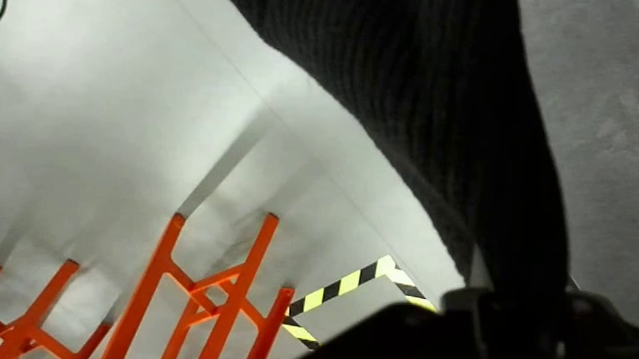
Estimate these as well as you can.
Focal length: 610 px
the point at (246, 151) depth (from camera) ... 168cm
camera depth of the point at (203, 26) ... 151cm
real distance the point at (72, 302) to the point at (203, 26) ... 116cm
